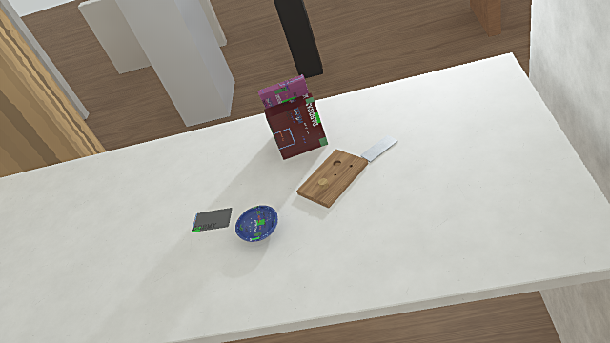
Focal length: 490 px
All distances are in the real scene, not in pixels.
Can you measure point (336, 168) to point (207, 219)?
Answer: 301 mm
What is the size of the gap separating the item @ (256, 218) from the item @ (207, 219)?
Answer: 38 mm
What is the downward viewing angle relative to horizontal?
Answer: 41°
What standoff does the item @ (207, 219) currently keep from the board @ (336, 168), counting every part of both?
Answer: 149 mm
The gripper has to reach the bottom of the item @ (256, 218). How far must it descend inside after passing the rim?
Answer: 22 mm
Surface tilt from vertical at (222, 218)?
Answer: 90°
